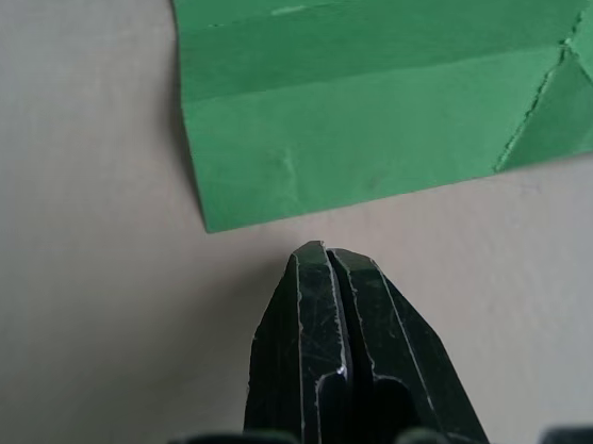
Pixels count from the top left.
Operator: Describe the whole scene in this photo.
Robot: A creased green sheet that looks like paper lies on a plain, pale surface at the top of the view. The dark, tapered fingers of a gripper reach in from the bottom, with their tips close together just below the sheet's edge. The lighting is dim and soft.
Operator: Depth to pixel [567, 160], please. Answer in inches.
Robot: I'd say 4.7 inches.
Operator: From the camera, how far is pixel [131, 211] in inches?
Robot: Maybe 4.5 inches.
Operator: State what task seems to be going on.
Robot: Possibly handling or folding green paper
Operator: Estimate, in the real 3D scene, the distance from pixel [59, 225] to the paper seen at [386, 115]. Answer in inches.
Robot: Just about 3.8 inches.
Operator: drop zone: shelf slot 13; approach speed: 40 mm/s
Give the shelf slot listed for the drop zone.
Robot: Slot 13
Operator: Along the viewing direction, how far away is the paper seen at [386, 115] in inches?
Robot: 4.6 inches from the camera.
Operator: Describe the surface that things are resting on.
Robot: Things are on a plain, pale, greyish-beige surface.
